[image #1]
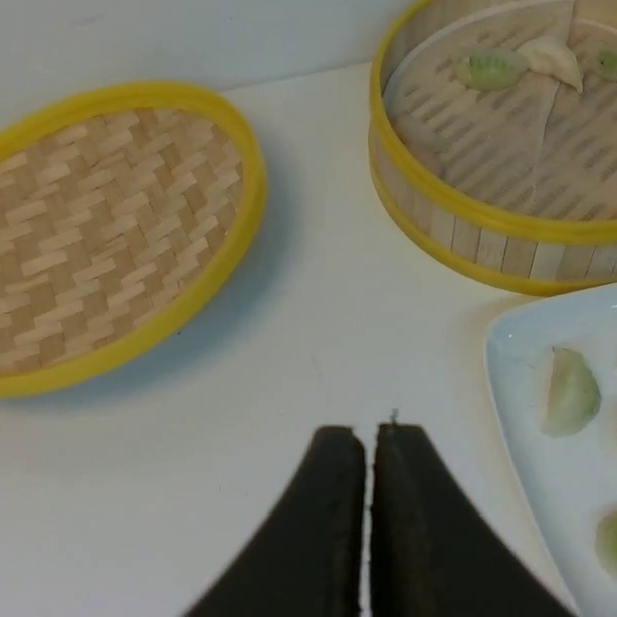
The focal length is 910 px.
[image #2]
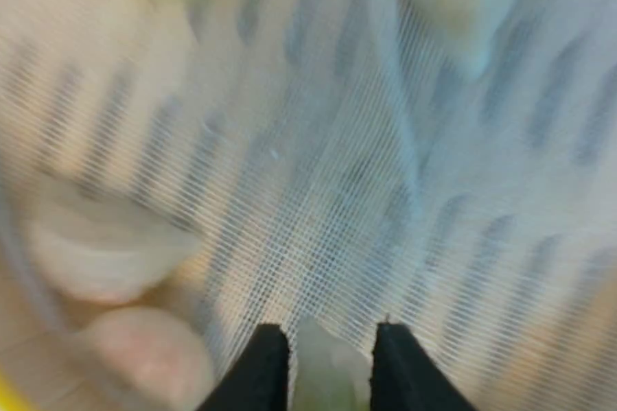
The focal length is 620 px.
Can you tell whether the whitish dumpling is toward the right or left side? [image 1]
right
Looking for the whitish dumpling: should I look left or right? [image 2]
left
